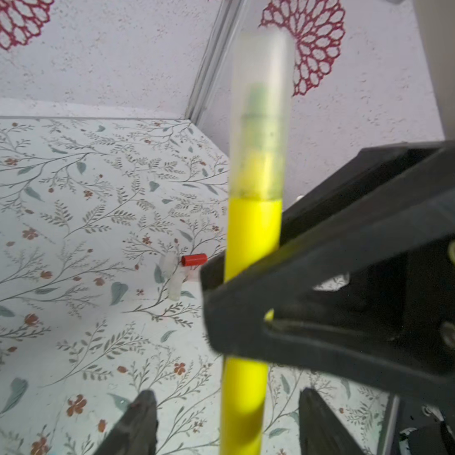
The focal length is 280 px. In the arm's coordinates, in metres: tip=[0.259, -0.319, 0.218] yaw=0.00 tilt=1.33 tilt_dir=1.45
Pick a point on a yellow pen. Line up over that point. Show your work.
Yellow pen: at (243, 240)
Where the gripper would land: (228, 405)
Error right in the picture ~ -0.019 m, ignoring height (the point only appears right of the landing spot because of the viewpoint)
Error up in the picture ~ 0.019 m
Picture right, in the arm's axes = (cos(yaw), sin(yaw)) = (cos(0.00), sin(0.00)) = (1.000, 0.000)
Picture up, in the arm's axes = (-sin(yaw), cos(yaw)) = (0.000, 1.000)
Move = error right * picture right + error up * picture up = -0.019 * (1.000, 0.000) + 0.019 * (0.000, 1.000) = (-0.019, 0.019) m
New position = tip + move = (0.259, -0.319) + (-0.019, 0.019) = (0.240, -0.300) m
Length of the move = sqrt((-0.019)**2 + 0.019**2) = 0.027 m
Lined up to begin with (within 0.02 m)? 0.027 >= 0.02, so no
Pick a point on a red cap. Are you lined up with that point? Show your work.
Red cap: at (194, 259)
Where the gripper would land: (228, 405)
Error right in the picture ~ 0.037 m, ignoring height (the point only appears left of the landing spot because of the viewpoint)
Error up in the picture ~ 0.263 m
Picture right, in the arm's axes = (cos(yaw), sin(yaw)) = (cos(0.00), sin(0.00)) = (1.000, 0.000)
Picture up, in the arm's axes = (-sin(yaw), cos(yaw)) = (0.000, 1.000)
Move = error right * picture right + error up * picture up = 0.037 * (1.000, 0.000) + 0.263 * (0.000, 1.000) = (0.037, 0.263) m
New position = tip + move = (0.259, -0.319) + (0.037, 0.263) = (0.296, -0.056) m
Length of the move = sqrt(0.037**2 + 0.263**2) = 0.266 m
Lined up (within 0.02 m)? 0.266 >= 0.02, so no
